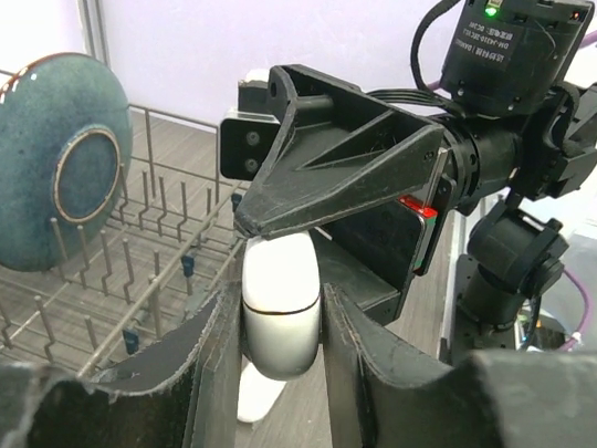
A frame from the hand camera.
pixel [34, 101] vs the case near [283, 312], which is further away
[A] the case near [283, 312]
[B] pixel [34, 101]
B
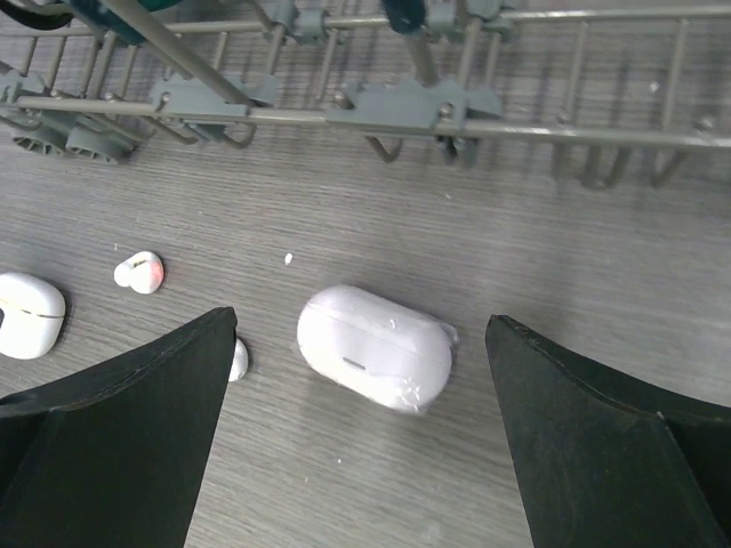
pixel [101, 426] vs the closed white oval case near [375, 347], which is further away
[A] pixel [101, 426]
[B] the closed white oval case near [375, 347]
B
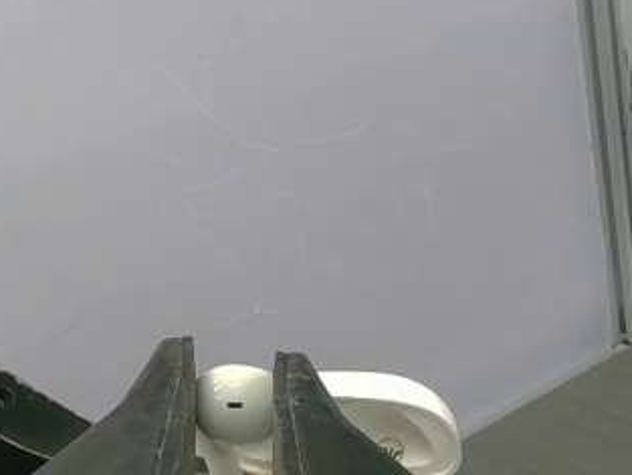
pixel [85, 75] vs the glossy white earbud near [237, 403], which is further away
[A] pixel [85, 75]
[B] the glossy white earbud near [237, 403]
A
